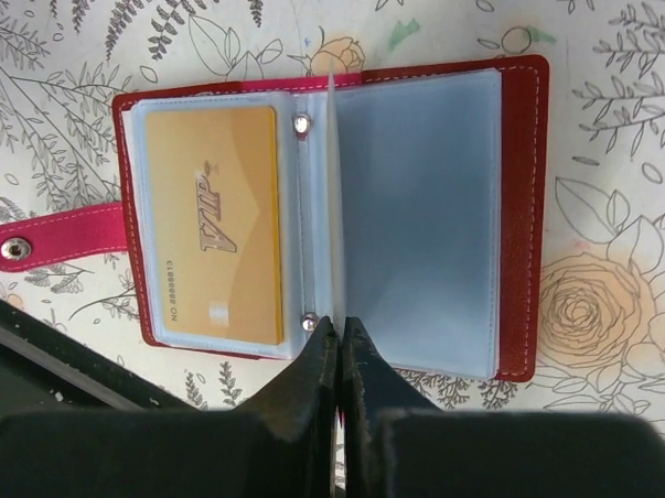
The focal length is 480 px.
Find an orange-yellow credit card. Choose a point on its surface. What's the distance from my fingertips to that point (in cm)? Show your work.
Where the fingertips would meet: at (341, 328), depth ≈ 14.9 cm
Orange-yellow credit card: at (211, 151), depth ≈ 16.5 cm
Ahead = object depth - fingertip depth = 16.5 - 14.9 = 1.6 cm
Right of the fingertips ≈ -4.5 cm
Down from the fingertips ≈ -5.9 cm
Straight-line distance = sqrt(ahead^2 + right^2 + down^2) = sqrt(1.6^2 + (-4.5)^2 + (-5.9)^2) = 7.6 cm
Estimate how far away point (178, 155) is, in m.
0.17
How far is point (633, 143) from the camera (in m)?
0.14
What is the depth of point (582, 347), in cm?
15.8
